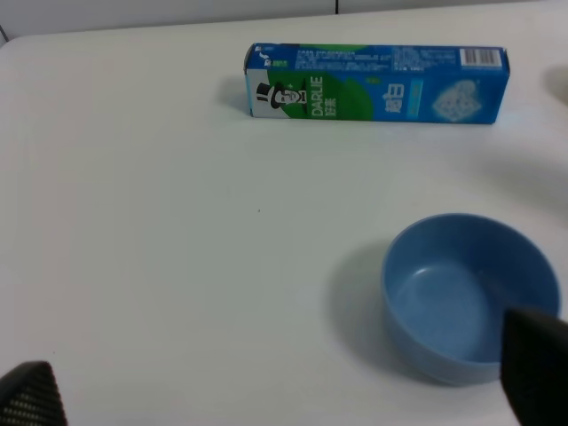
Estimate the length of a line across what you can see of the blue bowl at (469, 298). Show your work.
Real size ≈ 11.7 cm
Edges: (401, 354), (519, 233)
Apparent size = √((519 − 401)² + (354 − 233)²) = 169 px
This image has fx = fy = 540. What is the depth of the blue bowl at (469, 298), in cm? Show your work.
Depth = focal length × real size / apparent size = 540 × 11.7 / 169 = 37.4 cm
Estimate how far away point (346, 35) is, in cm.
61.9
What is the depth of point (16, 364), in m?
0.387
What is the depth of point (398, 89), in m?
0.495
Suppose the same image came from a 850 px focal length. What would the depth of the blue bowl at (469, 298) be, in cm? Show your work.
Depth = focal length × real size / apparent size = 850 × 11.7 / 169 = 58.8 cm
